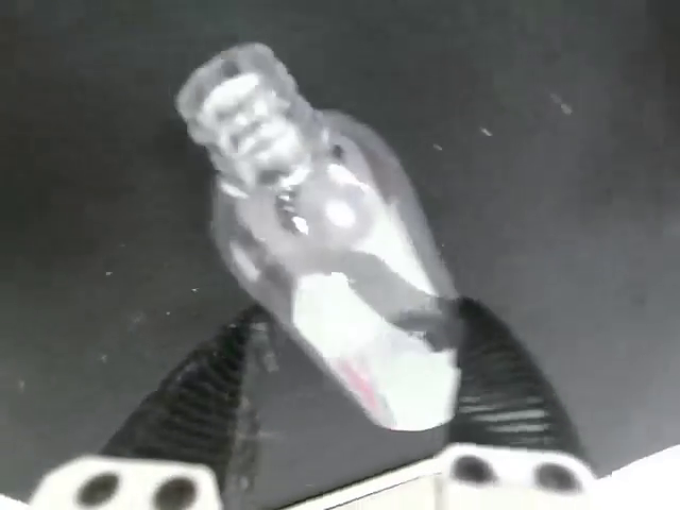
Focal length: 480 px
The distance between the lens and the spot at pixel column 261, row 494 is 23.6cm.
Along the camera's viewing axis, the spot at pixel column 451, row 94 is 11.9cm out.
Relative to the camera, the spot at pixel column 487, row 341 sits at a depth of 10.9cm.
